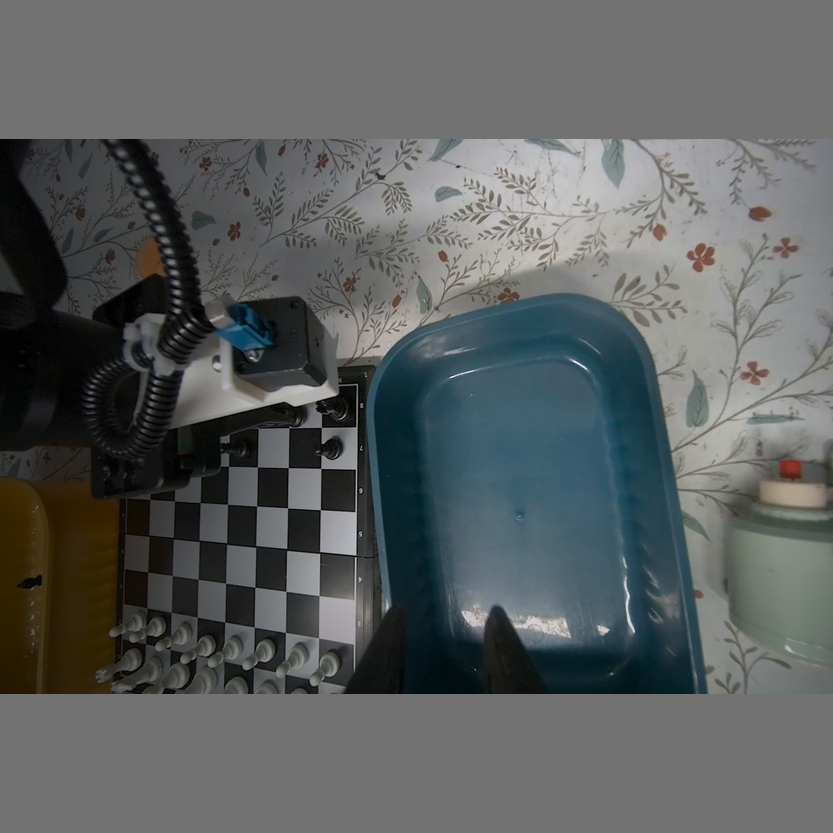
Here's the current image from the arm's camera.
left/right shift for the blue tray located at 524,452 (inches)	right by 2.3
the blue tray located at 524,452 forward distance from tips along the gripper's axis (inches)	6.0
